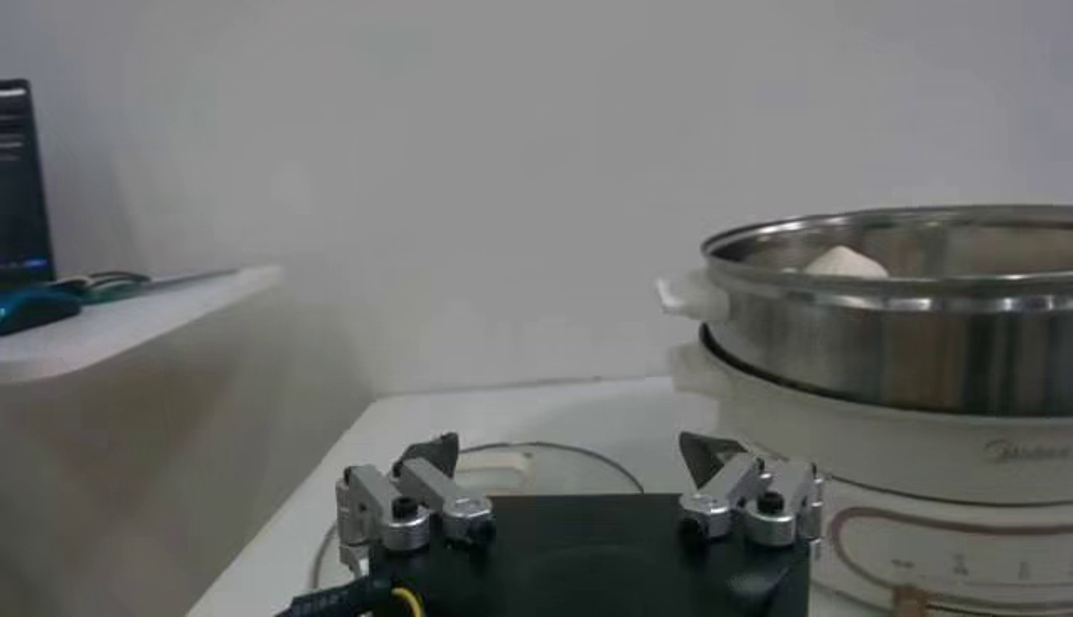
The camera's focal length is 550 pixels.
Give me the width of the handle near (x=691, y=299), please. Measure in millimetres. Just the number.
50

distance from camera to the handle near (x=691, y=299) (millimetres)? Just the number.
389

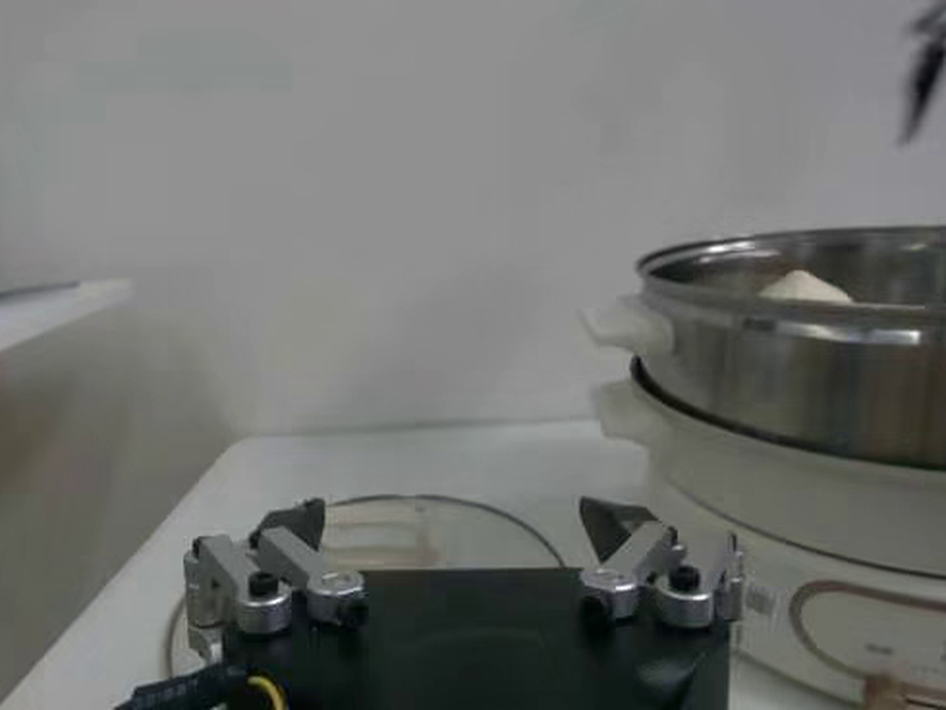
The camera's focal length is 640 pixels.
distance from camera to the handle near (x=628, y=327) (millimetres)? Just the number.
373

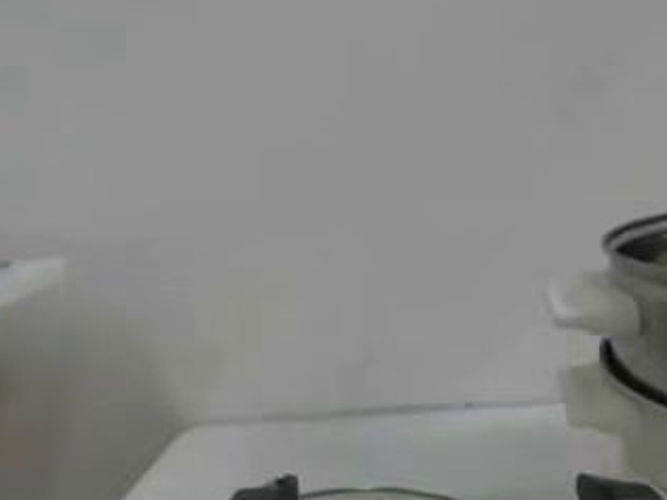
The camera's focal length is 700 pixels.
distance from camera to the handle near (x=592, y=306) (millimetres)? Just the number.
382

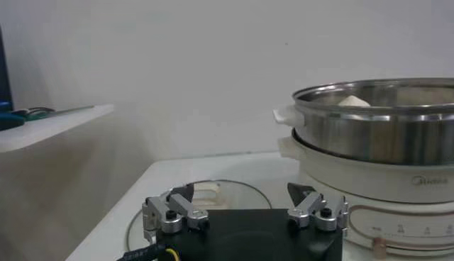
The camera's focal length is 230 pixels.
distance from camera to the handle near (x=289, y=117) (millimetres)? Just the number.
380

